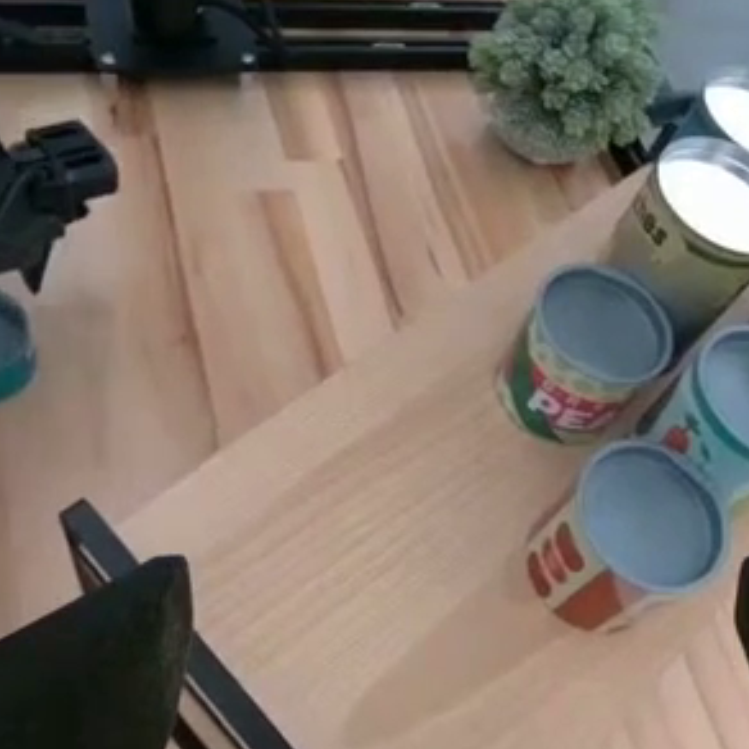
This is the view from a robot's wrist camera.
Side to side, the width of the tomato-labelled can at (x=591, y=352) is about 0.06 meters.
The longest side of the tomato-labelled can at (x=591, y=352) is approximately 0.08 meters.
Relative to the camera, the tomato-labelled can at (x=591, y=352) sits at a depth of 0.36 meters.
